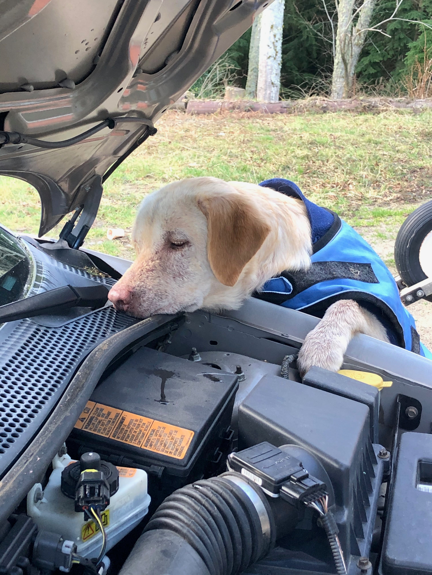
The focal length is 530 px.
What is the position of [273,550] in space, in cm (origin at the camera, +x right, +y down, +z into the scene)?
(12, 57, 114)

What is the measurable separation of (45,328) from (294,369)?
0.86 meters

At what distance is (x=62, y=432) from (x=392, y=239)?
5657 mm

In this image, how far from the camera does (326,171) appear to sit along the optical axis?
25.7 feet

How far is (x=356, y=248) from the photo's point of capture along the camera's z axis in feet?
7.54

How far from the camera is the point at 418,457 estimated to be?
1.31m

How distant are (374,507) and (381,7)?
17.4 meters

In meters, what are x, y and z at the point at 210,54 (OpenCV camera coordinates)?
(-0.02, -0.81, 1.83)

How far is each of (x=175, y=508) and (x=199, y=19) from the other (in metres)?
1.42

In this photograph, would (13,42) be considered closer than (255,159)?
Yes

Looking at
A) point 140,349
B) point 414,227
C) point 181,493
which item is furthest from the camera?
point 414,227

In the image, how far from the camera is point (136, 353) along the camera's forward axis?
1.48 m

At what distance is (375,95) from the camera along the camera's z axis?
1263 centimetres

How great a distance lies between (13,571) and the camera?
83 centimetres

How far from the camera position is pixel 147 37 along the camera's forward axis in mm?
1511

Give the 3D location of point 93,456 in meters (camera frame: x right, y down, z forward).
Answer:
(-0.23, 0.32, 1.00)

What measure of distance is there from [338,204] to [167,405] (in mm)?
6150

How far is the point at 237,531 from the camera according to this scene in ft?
3.32

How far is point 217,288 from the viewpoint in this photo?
7.14 feet

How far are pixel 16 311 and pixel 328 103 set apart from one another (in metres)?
10.8

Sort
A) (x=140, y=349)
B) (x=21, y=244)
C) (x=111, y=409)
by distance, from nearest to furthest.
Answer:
(x=111, y=409), (x=140, y=349), (x=21, y=244)

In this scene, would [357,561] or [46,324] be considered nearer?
[357,561]

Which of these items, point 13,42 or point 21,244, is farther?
point 21,244
